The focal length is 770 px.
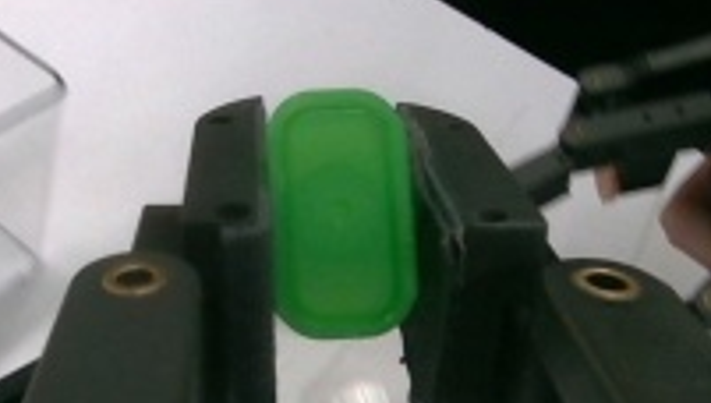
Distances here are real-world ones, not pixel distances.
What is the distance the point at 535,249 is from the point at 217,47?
1.165ft

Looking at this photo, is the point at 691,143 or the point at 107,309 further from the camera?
the point at 691,143

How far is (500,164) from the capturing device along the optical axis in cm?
9.8

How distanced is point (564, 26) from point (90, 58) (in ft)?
2.320

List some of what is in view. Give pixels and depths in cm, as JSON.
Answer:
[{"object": "green cap", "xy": [341, 210], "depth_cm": 9.4}]

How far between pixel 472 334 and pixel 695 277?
0.370 metres

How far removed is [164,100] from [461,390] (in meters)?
0.306

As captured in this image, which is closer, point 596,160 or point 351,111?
point 351,111

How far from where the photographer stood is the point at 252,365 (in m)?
0.085

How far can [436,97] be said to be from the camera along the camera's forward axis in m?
0.459

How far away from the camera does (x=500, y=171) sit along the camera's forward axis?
0.313 ft

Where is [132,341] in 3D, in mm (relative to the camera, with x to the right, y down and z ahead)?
(-20, 12, 66)

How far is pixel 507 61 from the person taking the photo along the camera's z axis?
0.518 metres

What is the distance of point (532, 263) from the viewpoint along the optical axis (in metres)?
0.085

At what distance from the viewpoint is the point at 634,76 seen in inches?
10.68

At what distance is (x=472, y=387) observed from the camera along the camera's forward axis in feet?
0.298

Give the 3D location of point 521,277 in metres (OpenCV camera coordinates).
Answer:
(0.018, 0.008, 0.086)

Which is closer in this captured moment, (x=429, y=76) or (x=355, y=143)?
(x=355, y=143)
